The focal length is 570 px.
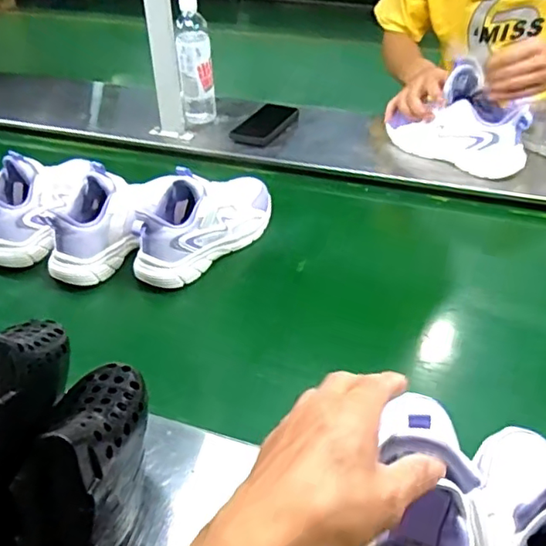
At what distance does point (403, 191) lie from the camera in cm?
98.8

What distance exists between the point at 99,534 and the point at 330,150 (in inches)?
30.86

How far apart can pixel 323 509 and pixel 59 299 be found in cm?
60.0

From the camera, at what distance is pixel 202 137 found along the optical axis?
1.13 m

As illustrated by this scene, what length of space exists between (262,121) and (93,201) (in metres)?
0.43

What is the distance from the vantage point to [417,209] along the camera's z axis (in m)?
0.91

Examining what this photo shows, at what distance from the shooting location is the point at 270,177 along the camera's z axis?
3.388 feet

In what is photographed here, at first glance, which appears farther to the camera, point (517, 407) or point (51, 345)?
point (517, 407)

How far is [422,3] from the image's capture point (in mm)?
1150

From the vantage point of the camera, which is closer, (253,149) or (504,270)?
(504,270)

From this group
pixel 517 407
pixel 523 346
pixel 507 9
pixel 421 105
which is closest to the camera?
pixel 517 407

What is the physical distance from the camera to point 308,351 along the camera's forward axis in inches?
29.12

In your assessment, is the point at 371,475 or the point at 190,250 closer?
the point at 371,475

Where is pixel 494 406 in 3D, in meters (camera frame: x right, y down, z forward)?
(0.254, 0.153, 0.652)

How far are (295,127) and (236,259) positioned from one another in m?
0.38

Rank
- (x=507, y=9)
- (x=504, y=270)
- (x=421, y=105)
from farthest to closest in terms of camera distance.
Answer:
(x=507, y=9)
(x=421, y=105)
(x=504, y=270)

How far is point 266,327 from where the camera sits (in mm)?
757

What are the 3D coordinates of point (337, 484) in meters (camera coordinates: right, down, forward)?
(0.032, 0.105, 0.278)

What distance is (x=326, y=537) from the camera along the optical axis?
269 mm

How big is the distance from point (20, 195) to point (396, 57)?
2.526 ft

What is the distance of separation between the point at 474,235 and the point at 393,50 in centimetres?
48.6

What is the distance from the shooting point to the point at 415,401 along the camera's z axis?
1.700 feet

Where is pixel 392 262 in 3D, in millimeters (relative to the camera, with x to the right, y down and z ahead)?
(177, -16, 844)
